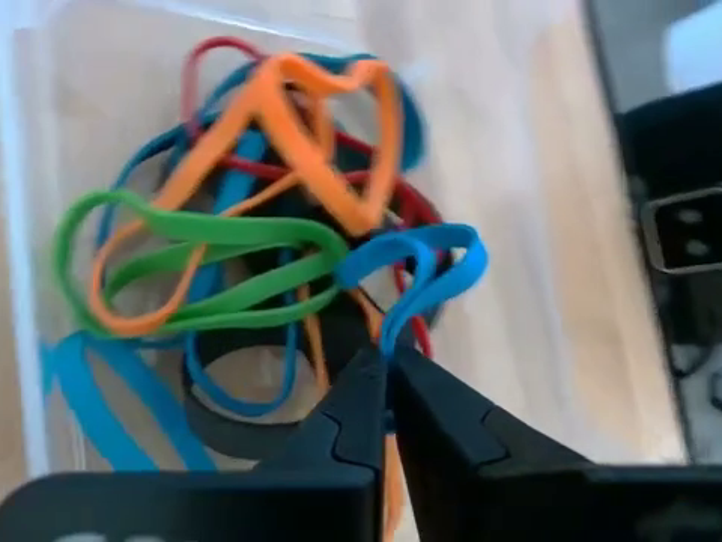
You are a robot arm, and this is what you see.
Operator: Determine whether the surface at (x=512, y=447) is positioned at a distance of less than 1 inch from the camera. Return a boolean.
Robot: False
Operator: In terms of distance to the camera, which is greater: the surface at (x=408, y=443) or the surface at (x=464, y=59)?
Robot: The surface at (x=464, y=59)
Operator: Please estimate how far the surface at (x=491, y=197) lies from the surface at (x=513, y=309). (in inches)
Robot: Approximately 2.1 inches
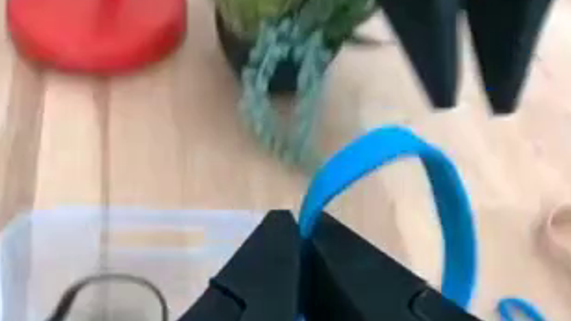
Operator: Determine whether the surface at (x=399, y=106) is positioned at a distance of less than 10 inches from the camera. Return a boolean.
Robot: False
Operator: In terms of distance to the camera, which is greater: the surface at (x=67, y=284) or the surface at (x=232, y=153)?
Robot: The surface at (x=232, y=153)
Operator: Please estimate how far the surface at (x=232, y=153) lies from the surface at (x=67, y=284). (in inches)
Robot: Approximately 5.6 inches
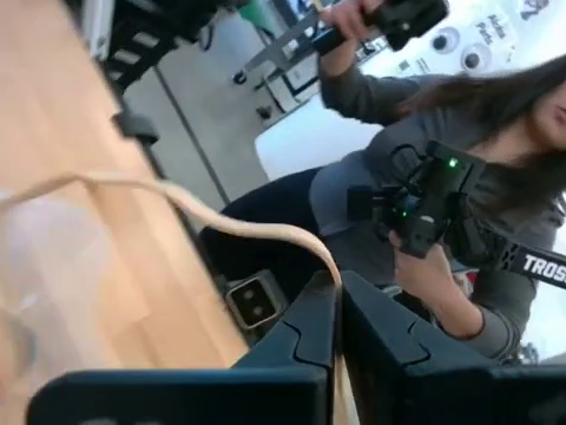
Operator: Determine whether the surface at (x=84, y=315) is positioned at a distance of less than 6.7 inches from the camera. Return a boolean.
Robot: False
Operator: In terms of distance to the camera, which is greater: the surface at (x=399, y=71) or the surface at (x=537, y=118)?
Robot: The surface at (x=399, y=71)
Operator: Please estimate how far the surface at (x=68, y=190) lies from the surface at (x=247, y=91). (in inches)
Robot: Approximately 143.9 inches
